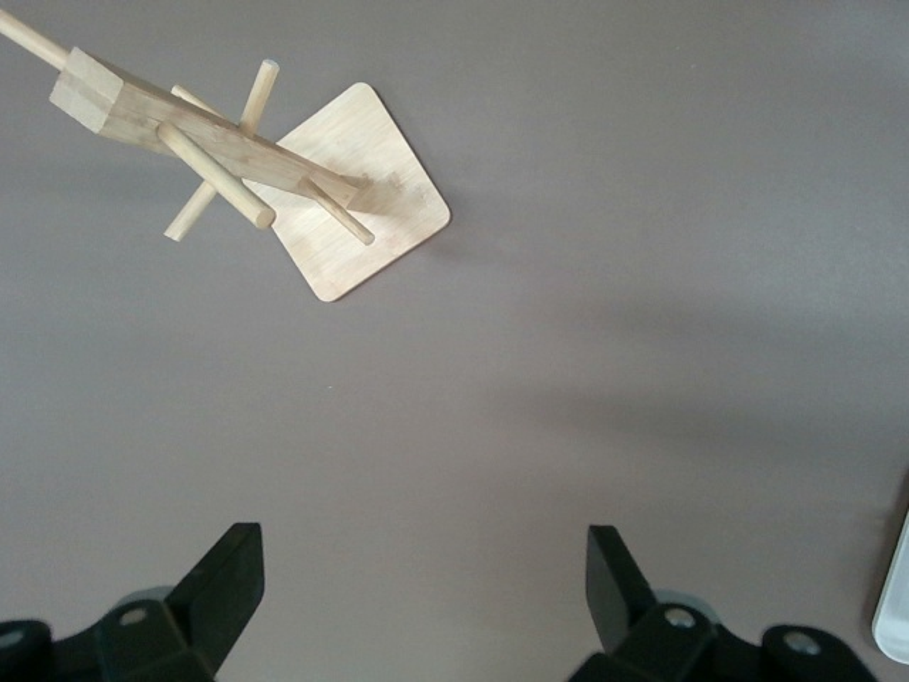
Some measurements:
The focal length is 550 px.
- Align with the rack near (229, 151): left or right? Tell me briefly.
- Relative to the end effector, the rack near (229, 151) falls on the left.
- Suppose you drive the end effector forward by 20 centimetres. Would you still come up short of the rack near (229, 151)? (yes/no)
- No.
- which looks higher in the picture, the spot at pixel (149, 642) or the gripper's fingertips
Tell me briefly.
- In the picture, the gripper's fingertips appear higher than the spot at pixel (149, 642).
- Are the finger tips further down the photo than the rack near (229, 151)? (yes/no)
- Yes.
